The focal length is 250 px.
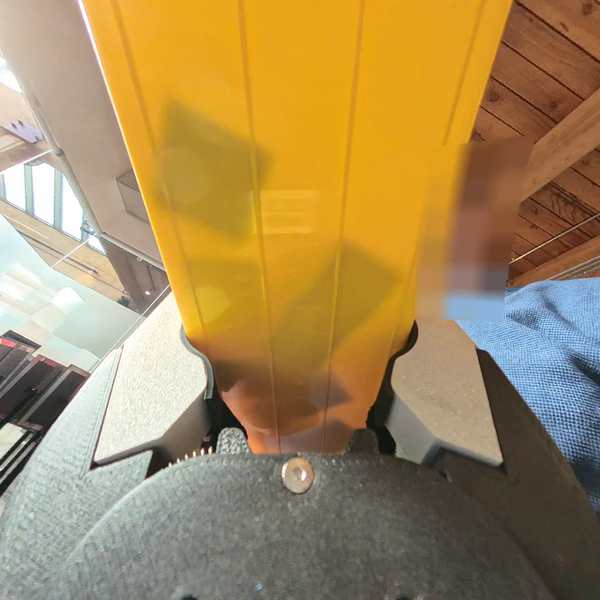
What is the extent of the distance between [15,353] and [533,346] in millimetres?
1684

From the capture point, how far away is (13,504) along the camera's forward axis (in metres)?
0.05

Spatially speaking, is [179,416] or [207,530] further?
[179,416]

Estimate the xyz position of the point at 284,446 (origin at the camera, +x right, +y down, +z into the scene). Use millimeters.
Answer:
(-7, 69, 118)

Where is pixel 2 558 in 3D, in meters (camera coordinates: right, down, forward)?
(-0.050, 0.044, 0.042)

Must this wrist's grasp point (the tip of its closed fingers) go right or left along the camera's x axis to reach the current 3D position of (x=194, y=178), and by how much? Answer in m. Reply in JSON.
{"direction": "left", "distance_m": 0.025}

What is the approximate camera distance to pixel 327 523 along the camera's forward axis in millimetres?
43

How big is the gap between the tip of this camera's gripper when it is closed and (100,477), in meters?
0.12

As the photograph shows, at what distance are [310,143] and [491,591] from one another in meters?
0.08

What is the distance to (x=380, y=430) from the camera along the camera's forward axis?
9.9 cm

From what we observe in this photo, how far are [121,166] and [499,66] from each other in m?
3.11

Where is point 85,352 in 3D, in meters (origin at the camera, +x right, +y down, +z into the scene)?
(-1.757, 0.429, 2.062)

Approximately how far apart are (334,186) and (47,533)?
89mm

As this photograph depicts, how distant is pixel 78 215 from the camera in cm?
404.8

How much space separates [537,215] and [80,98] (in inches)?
144.28

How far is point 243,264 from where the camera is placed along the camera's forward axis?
72 mm

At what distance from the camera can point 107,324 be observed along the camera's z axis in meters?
2.33

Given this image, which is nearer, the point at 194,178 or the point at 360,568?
the point at 360,568

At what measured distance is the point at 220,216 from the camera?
6.5 centimetres

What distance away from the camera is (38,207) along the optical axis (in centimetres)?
398.3

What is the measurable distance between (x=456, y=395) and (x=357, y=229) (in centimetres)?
5.2

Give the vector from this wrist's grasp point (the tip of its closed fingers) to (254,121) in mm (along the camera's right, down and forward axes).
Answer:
(-10, -23, -97)

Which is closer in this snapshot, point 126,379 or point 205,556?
point 205,556

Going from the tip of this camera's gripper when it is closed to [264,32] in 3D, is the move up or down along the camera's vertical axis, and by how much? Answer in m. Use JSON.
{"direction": "up", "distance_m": 0.035}

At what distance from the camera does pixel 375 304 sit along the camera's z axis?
8.0 cm
